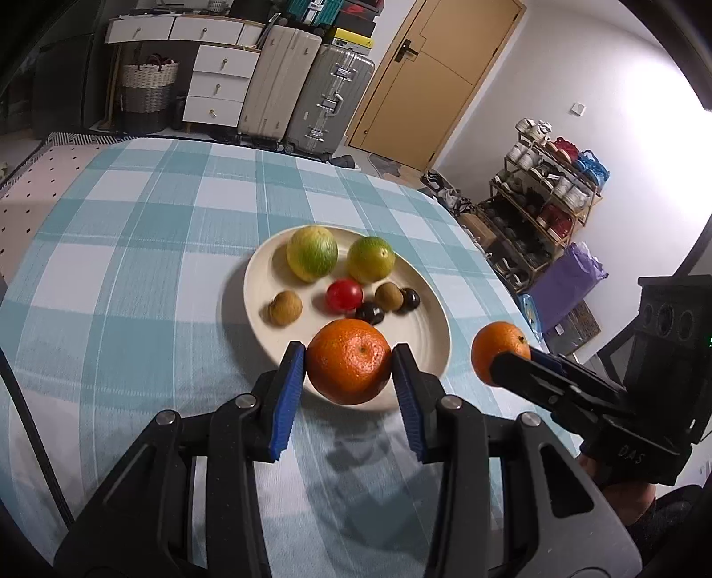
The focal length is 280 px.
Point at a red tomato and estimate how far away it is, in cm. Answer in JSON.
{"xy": [345, 294], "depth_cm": 26.7}
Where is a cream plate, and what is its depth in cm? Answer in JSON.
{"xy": [423, 328], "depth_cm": 31.5}
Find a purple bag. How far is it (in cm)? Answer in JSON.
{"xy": [574, 274], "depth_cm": 123.8}
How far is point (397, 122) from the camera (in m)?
2.276
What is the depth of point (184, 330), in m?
0.201
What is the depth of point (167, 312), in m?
0.203
